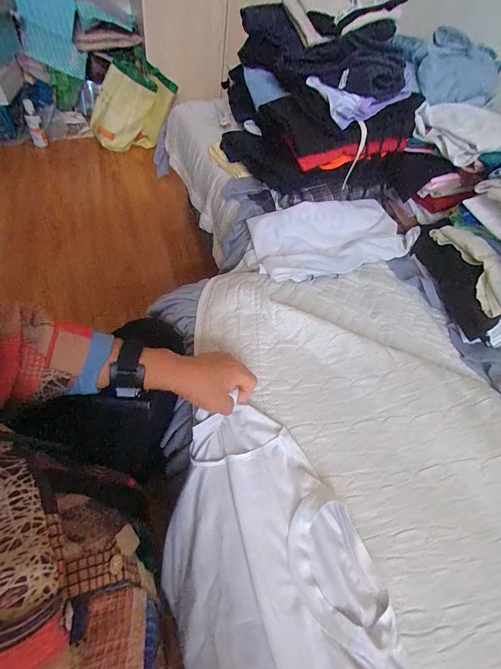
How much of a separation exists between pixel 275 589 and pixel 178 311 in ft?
1.312

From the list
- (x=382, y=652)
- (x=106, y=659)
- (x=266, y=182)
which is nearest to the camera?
(x=106, y=659)

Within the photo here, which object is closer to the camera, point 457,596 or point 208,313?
point 457,596

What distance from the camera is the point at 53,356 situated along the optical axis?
12.32 inches

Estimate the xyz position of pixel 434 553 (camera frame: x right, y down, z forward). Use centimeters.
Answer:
(21.7, 25.9, 37.5)

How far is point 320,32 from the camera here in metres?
0.661

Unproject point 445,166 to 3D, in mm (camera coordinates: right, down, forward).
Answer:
(384, -329, 624)

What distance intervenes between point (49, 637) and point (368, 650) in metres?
0.292

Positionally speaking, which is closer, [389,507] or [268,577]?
[268,577]

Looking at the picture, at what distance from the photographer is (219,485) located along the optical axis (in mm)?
392

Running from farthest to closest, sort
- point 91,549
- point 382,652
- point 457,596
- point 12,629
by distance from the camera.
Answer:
point 457,596
point 382,652
point 91,549
point 12,629

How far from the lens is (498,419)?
18.38 inches

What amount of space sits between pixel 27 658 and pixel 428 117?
0.913 meters

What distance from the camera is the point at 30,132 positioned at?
5.445ft

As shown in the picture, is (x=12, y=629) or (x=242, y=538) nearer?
(x=12, y=629)

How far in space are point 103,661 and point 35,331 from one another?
0.271m

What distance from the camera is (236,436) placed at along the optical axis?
0.411 m

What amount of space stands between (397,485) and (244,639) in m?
0.247

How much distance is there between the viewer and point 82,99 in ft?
5.981

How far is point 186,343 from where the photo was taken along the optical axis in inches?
20.14

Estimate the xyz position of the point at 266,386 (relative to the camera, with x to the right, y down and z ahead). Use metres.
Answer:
(0.023, 0.076, 0.465)

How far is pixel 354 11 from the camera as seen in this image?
64.0 centimetres

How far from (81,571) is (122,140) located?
6.962 feet
